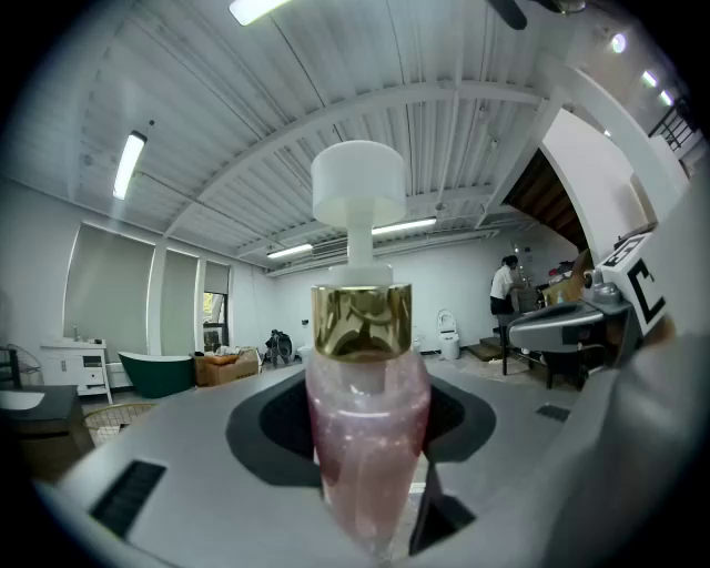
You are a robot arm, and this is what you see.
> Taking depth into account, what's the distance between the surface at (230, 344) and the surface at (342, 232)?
Roughly 3664 millimetres.
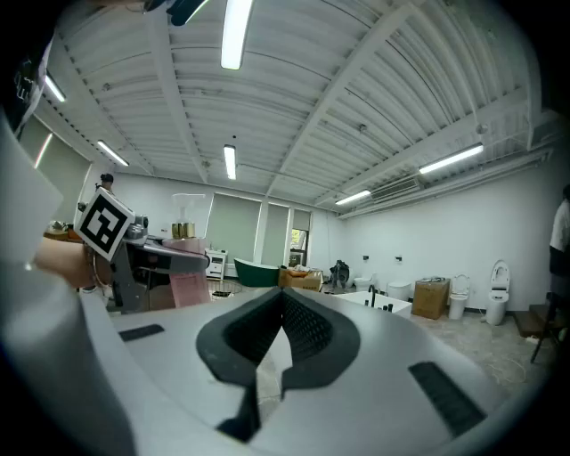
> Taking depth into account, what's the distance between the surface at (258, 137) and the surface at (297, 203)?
Roughly 2857 millimetres.
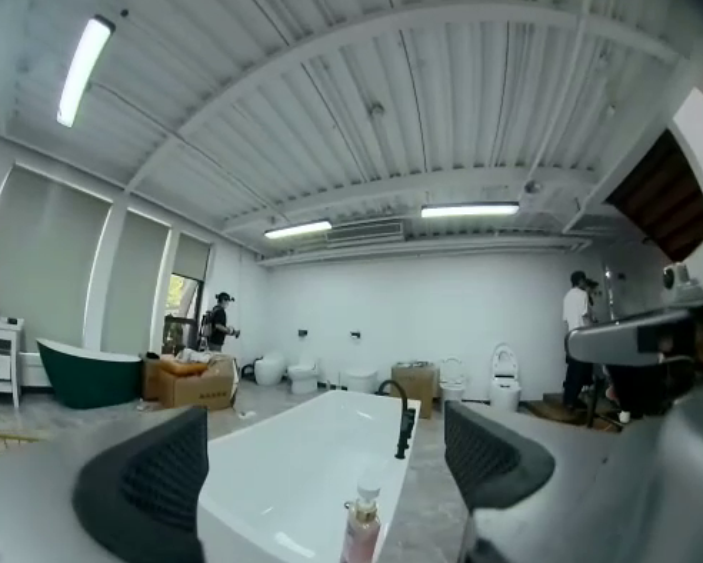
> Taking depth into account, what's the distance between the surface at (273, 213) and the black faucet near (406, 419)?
Roughly 3004 millimetres.
